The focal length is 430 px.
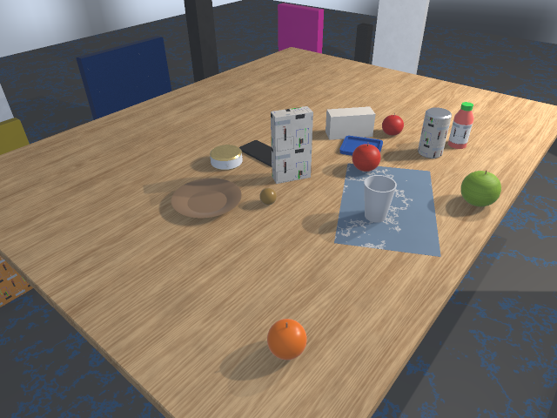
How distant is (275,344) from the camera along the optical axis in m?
0.645

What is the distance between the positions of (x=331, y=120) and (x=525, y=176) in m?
0.524

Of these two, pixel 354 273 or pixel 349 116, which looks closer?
pixel 354 273

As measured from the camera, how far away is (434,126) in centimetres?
111.6

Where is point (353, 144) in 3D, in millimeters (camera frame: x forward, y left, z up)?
(1234, -216, 183)

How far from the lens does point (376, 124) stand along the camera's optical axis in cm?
135.0

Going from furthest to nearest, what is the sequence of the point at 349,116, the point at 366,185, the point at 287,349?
the point at 349,116 → the point at 366,185 → the point at 287,349

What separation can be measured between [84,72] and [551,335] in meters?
2.384

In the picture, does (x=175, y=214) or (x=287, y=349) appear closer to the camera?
(x=287, y=349)

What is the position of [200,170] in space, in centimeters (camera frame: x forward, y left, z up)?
(113.8, 20.6, 10.2)

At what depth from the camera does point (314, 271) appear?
0.829 metres

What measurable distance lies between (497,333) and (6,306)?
1.825 m

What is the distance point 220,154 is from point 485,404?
1092mm

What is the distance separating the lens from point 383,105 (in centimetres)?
146.5

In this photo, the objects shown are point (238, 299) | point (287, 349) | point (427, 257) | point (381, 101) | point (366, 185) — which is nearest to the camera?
point (287, 349)

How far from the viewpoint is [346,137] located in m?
1.258

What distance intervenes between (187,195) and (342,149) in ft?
1.477

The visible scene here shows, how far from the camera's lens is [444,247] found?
34.63 inches

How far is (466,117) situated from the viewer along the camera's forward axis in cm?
116.2

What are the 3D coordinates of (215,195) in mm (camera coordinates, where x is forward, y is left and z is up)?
(1034, 151, 32)

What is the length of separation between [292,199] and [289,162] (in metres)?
0.098

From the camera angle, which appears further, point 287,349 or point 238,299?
point 238,299

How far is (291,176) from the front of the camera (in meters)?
1.080
